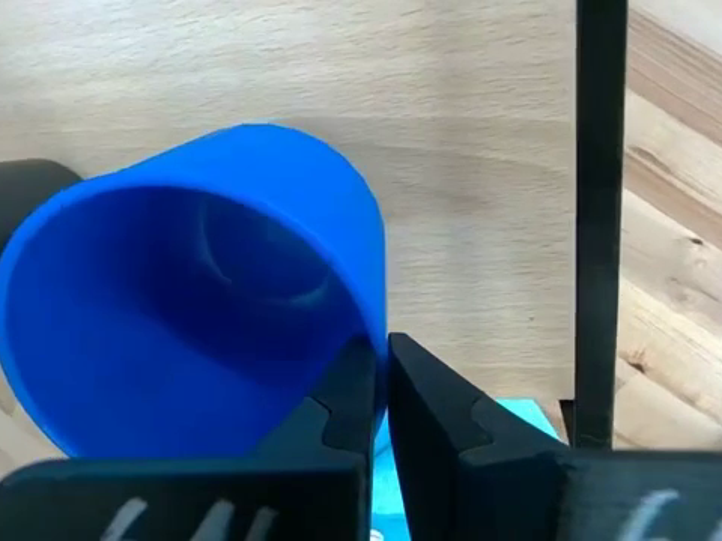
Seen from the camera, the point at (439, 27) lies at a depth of 0.152 metres.
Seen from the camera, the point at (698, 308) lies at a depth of 0.313 metres.
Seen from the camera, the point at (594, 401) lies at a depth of 0.153 metres.
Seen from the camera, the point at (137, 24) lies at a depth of 0.170 metres.
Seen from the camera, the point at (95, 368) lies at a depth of 0.118 metres.
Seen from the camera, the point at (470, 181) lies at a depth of 0.168 metres.
